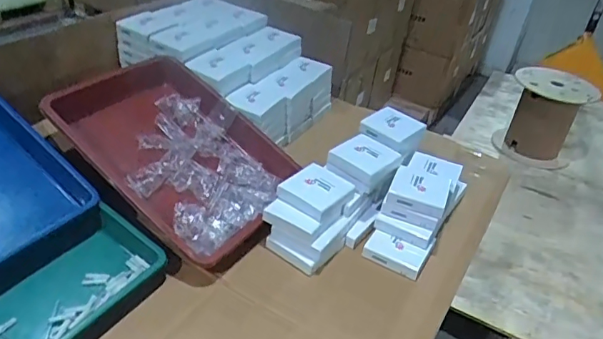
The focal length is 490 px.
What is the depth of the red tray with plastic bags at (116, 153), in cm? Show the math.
Endpoints: (79, 82), (256, 245)
True span ≈ 37.6 cm
Span in the image = √((256 - 79)² + (245 - 82)²) = 241 px
Distance from the camera = focal length · true span / span in the image = 490 · 37.6 / 241 = 76.4 cm
